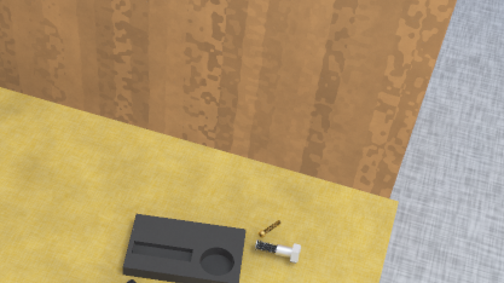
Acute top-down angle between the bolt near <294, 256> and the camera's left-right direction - 11°
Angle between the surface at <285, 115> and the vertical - 0°
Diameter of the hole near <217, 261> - 3 cm
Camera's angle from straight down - 44°
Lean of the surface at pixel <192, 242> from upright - 89°
